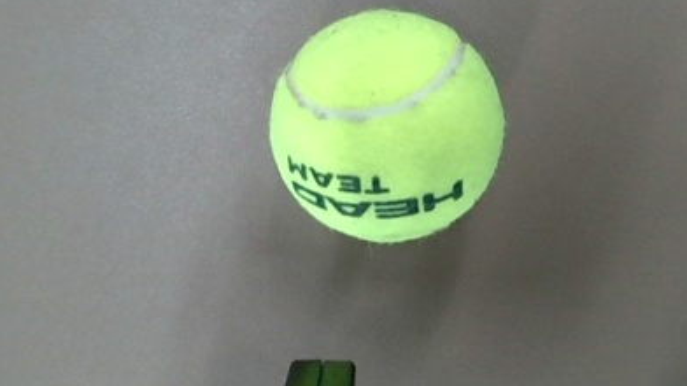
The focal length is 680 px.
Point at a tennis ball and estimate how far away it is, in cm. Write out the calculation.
Position in the image: (386, 104)
Endpoints: (335, 22), (438, 230)
Size in the image = √((438 − 335)² + (230 − 22)²) = 232 px
True size ≈ 6.3 cm
Distance = focal length × true size / size in the image = 680 × 6.3 / 232 = 18.5 cm
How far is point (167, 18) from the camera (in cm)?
22.2
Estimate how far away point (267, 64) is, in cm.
22.4
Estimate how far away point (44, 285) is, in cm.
22.9
